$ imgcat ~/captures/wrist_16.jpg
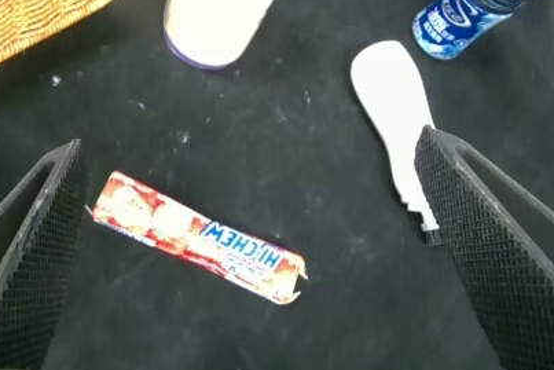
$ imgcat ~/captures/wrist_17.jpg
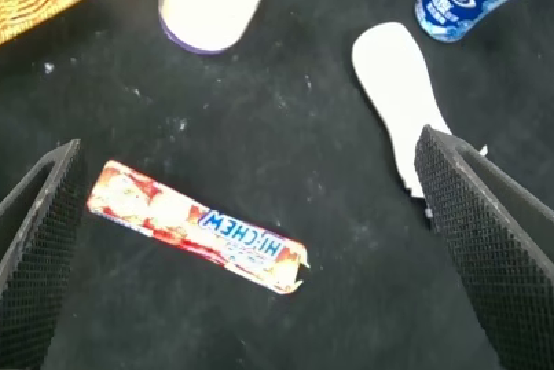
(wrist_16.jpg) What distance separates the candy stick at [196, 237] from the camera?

25.4 cm

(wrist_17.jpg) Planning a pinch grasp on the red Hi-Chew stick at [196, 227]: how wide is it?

2.6 cm

